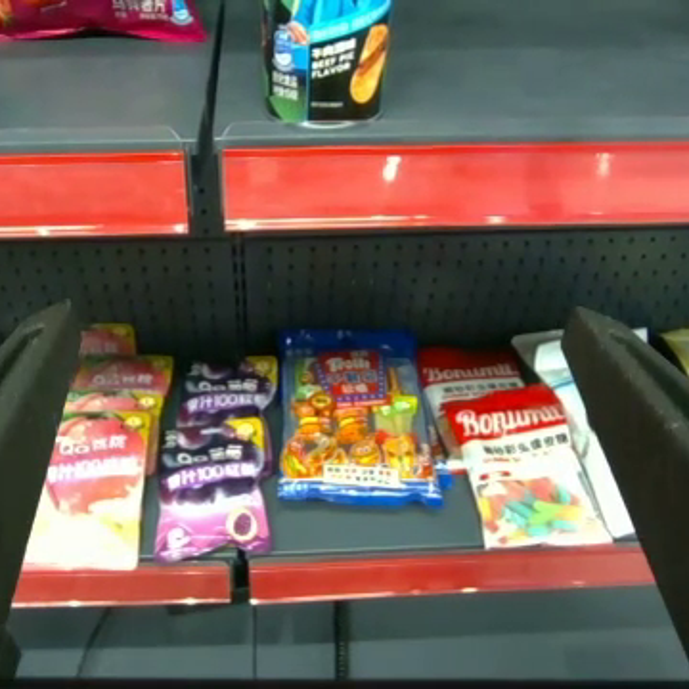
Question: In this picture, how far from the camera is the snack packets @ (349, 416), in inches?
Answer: 26.1 in

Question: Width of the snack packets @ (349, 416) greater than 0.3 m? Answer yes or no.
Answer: no

